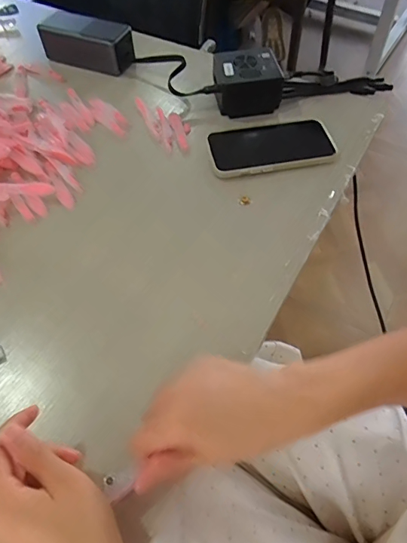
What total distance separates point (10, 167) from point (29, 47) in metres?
0.30

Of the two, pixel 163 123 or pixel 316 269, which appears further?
pixel 316 269

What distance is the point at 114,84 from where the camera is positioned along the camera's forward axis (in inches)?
22.46

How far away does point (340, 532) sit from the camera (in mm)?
453

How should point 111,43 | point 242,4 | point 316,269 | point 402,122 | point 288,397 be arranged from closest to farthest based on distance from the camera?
1. point 288,397
2. point 111,43
3. point 316,269
4. point 242,4
5. point 402,122

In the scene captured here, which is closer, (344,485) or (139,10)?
(344,485)

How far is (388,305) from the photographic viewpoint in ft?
4.14

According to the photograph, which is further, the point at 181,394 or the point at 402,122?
the point at 402,122

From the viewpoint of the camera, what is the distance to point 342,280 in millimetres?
1214

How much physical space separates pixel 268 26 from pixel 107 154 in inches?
55.03

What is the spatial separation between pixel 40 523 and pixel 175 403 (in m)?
0.10

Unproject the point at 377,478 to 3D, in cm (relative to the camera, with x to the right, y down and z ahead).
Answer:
(16.7, 19.9, 40.7)

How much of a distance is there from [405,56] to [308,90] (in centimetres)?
170.1

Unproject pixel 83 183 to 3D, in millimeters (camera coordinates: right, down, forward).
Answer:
(-135, -99, 477)

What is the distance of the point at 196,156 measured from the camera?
1.587 feet

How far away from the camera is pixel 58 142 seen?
0.50 m

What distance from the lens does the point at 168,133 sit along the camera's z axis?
1.679 ft

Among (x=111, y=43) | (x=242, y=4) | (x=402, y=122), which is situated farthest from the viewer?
(x=402, y=122)

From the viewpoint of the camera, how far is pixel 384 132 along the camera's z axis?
1.63 meters

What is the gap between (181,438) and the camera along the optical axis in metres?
0.28

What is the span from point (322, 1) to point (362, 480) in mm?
1876

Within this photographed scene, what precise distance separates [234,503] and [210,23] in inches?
62.53

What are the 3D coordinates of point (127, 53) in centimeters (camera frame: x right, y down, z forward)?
(-10.5, -30.1, 58.7)
